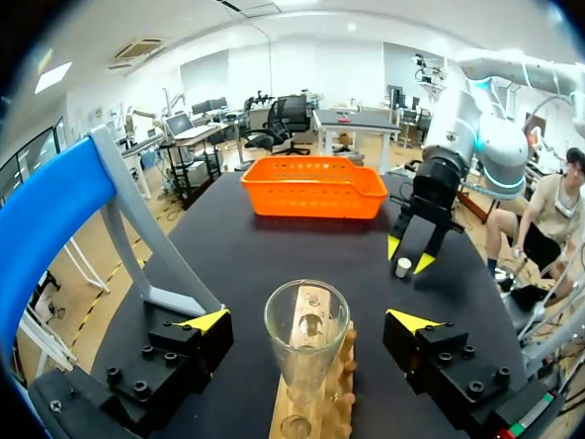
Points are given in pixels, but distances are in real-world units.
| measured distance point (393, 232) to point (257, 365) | 275 mm |
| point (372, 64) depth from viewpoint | 3607 mm |
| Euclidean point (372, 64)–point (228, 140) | 3751 mm |
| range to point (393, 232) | 306 mm |
